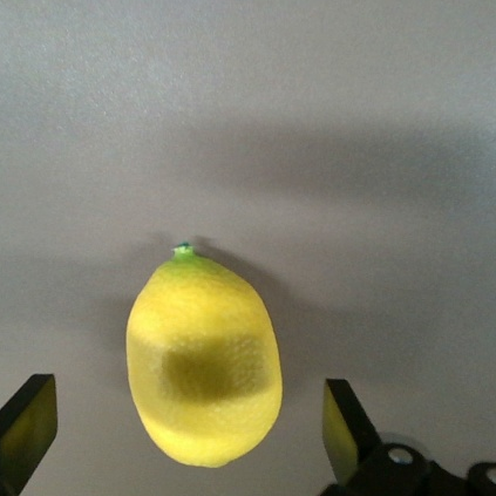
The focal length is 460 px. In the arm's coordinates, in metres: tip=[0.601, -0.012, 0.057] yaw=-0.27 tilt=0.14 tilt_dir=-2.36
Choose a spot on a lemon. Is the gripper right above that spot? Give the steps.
Lemon: at (204, 367)
Going straight down, the gripper lands at: (190, 400)
Gap right in the image ≈ 0.005 m
Gap up in the image ≈ 0.013 m
Image right, in the arm's axes = (cos(yaw), sin(yaw)) = (cos(-0.27), sin(-0.27)) = (0.964, -0.267)
Image up, in the arm's axes = (-sin(yaw), cos(yaw)) = (0.267, 0.964)
Move = gap right · image right + gap up · image up = 0.005 · (0.964, -0.267) + 0.013 · (0.267, 0.964) = (0.008, 0.011) m
Goal = tip + move = (0.601, -0.012) + (0.008, 0.011) = (0.609, -0.001) m
Distance to move = √(0.008² + 0.011²) = 0.014 m
Lined up (within 0.02 m)? 0.014 < 0.02, so yes
